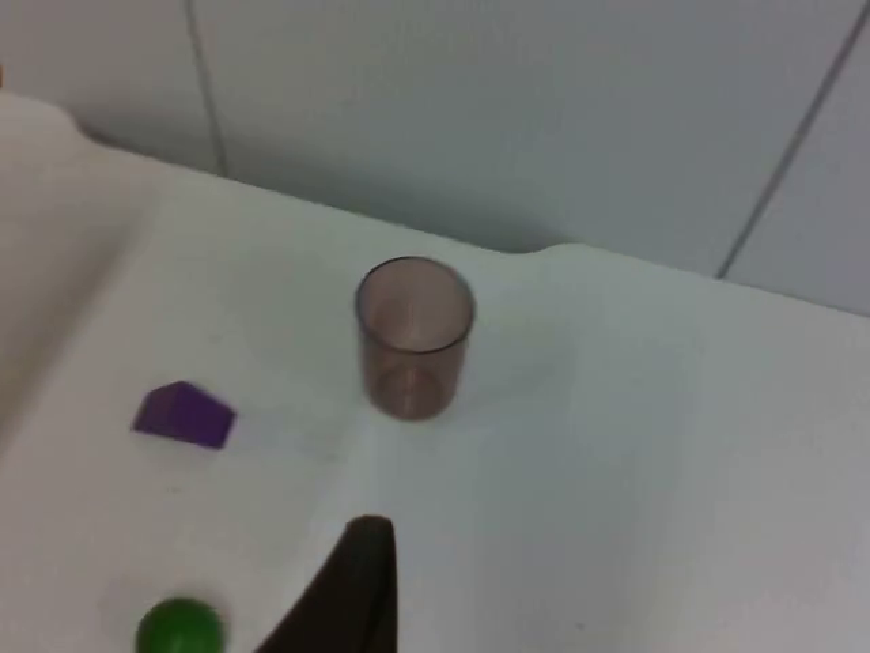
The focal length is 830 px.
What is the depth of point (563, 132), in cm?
56.6
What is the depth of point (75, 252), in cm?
60.8
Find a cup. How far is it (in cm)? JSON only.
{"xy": [415, 336], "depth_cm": 53.8}
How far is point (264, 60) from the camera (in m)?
0.59
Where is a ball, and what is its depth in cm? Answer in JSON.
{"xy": [180, 629], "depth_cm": 42.4}
